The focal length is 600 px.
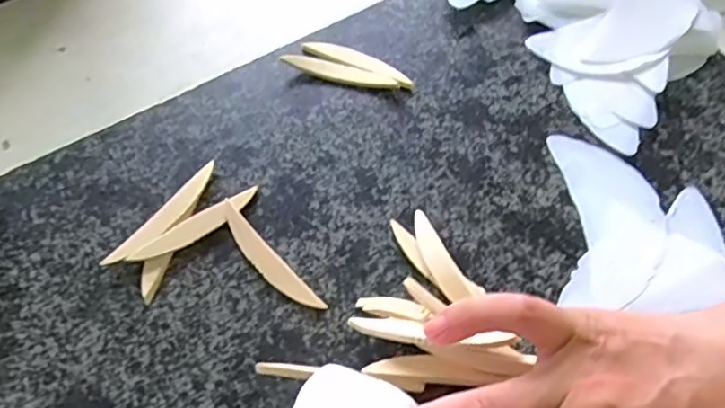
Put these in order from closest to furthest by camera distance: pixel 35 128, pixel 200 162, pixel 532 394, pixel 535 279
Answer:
pixel 532 394
pixel 535 279
pixel 200 162
pixel 35 128

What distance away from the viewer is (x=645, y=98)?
1.239ft

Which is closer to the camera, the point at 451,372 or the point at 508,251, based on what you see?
the point at 451,372

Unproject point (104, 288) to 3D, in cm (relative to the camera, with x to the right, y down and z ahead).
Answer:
(-14.5, 4.8, 33.7)

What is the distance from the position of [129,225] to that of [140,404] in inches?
4.14

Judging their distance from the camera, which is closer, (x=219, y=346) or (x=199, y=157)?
(x=219, y=346)

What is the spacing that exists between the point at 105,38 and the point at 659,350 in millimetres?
419

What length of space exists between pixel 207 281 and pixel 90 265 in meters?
0.070

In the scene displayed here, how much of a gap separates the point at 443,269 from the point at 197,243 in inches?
5.63

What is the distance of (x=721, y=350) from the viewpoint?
220mm

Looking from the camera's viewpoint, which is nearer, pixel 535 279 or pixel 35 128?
pixel 535 279

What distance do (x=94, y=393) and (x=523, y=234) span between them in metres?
0.248

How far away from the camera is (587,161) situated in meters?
0.365

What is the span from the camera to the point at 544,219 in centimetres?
34.9

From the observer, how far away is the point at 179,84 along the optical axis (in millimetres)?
426

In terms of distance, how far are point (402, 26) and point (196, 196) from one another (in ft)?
0.612

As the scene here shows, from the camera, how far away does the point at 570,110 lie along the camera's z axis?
383 millimetres

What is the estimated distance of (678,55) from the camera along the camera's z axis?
39.1cm

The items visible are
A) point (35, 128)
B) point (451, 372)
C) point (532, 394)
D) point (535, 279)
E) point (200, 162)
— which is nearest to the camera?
point (532, 394)

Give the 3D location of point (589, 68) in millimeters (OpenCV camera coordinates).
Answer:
(149, -89, 393)

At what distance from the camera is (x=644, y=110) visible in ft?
1.227

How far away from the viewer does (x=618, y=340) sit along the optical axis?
22.9 cm

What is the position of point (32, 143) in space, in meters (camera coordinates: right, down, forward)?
(-0.223, -0.041, 0.405)
